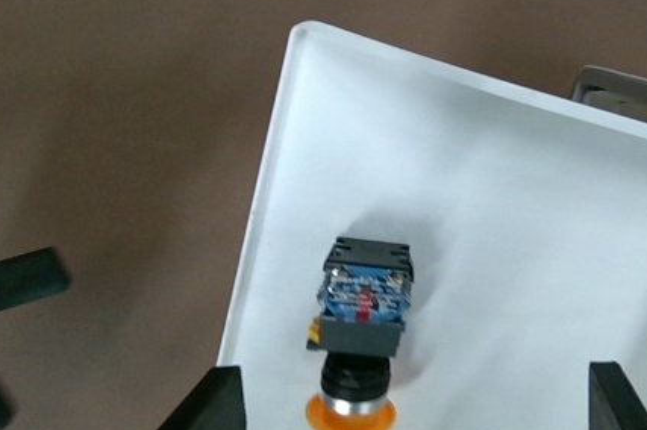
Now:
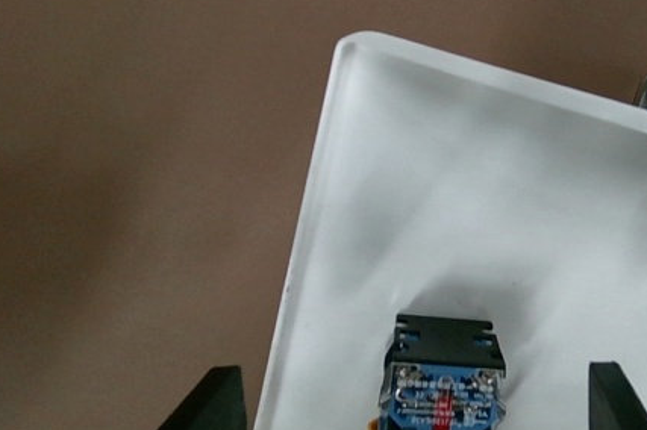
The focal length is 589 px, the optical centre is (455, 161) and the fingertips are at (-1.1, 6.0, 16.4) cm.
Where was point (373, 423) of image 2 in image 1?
[316, 316]
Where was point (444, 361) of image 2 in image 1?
[364, 264]
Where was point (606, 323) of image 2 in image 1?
[499, 247]
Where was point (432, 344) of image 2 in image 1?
[359, 255]
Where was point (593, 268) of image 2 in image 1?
[492, 207]
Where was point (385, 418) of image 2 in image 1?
[323, 307]
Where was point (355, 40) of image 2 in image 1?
[306, 27]
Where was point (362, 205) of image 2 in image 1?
[313, 154]
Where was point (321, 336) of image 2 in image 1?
[281, 255]
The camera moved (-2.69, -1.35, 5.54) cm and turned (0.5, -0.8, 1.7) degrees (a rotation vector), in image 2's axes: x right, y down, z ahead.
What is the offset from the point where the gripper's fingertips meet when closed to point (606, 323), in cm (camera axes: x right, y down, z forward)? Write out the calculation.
Match in image 1: (499, 247)
Lens distortion: small
Corrected for the turn = (499, 247) rotated by (-0.5, 0.8, -1.7) degrees = (510, 251)
Parallax in x = 510 - 606 = -96 px
Pixels from centre = 510 - 455 = 55 px
Depth = (focal length × move right - pixels from centre × move ahead) / parallax = (589 × (-2.69) - 55 × 5.54) / (-96) = (-1584.41 - 304.7) / (-96) = -1889.11 / (-96) = 19.7 cm
Right of the camera = (x - centre x) × depth / focal length = (606 - 455) × 19.7 / 589 = 5.1 cm
Down from the camera = (y - centre y) × depth / focal length = (323 - 161) × 19.7 / 589 = 5.4 cm
Offset = (right, down, depth) - fingertips = (5.1, 5.4, 19.7) - (-1.1, 6.0, 16.4) = (6.2, -0.6, 3.3) cm
Between the fingers? no
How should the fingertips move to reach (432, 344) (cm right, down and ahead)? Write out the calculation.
Match in image 1: (359, 255)
Lens distortion: small
Corrected for the turn = (359, 255) rotated by (-0.5, 0.8, -1.7) degrees = (370, 263)
Parallax in y = 263 - 344 = -81 px
Pixels from centre = 263 - 161 = 102 px
Depth = (focal length × move down - pixels from centre × move ahead) / parallax = (589 × (-1.35) - 102 × 5.54) / (-81) = (-795.15 - 565.08) / (-81) = -1360.23 / (-81) = 16.8 cm
Right of the camera = (x - centre x) × depth / focal length = (432 - 455) × 16.8 / 589 = -0.7 cm
Down from the camera = (y - centre y) × depth / focal length = (344 - 161) × 16.8 / 589 = 5.2 cm
Offset = (right, down, depth) - fingertips = (-0.7, 5.2, 16.8) - (-1.1, 6.0, 16.4) = (0.4, -0.8, 0.4) cm
Between the fingers? yes
